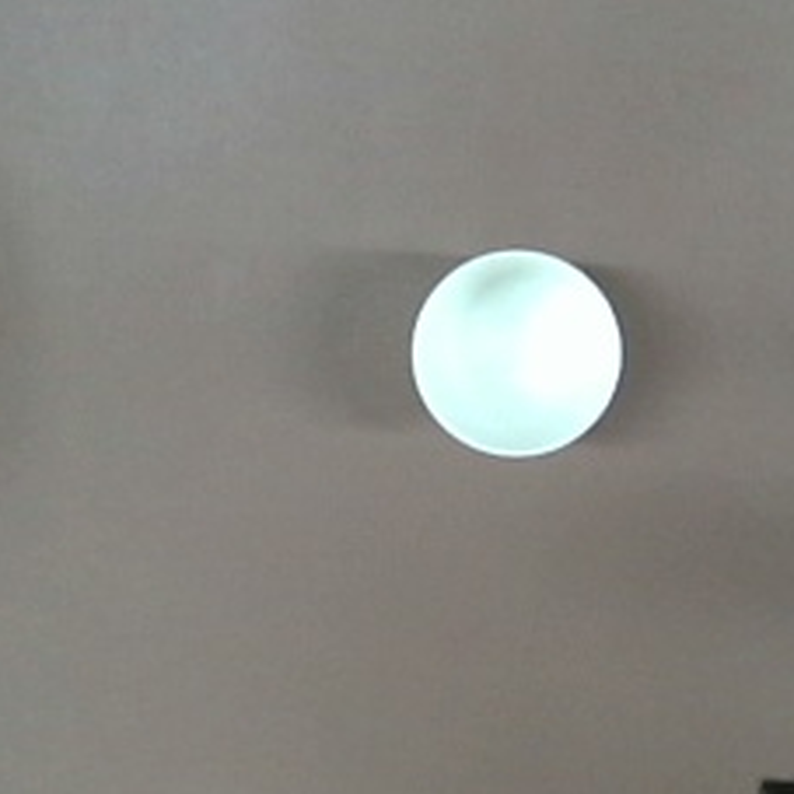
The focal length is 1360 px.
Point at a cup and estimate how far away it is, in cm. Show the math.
Location: (519, 344)
Endpoints: (414, 353), (620, 353)
Apparent size = 620 - 414 = 206 px
Real size ~ 7.9 cm
Distance from the camera = focal length * real size / apparent size = 1360 * 7.9 / 206 = 52.2 cm
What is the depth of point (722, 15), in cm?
56.4
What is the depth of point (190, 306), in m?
0.588
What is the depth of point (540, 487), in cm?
59.3
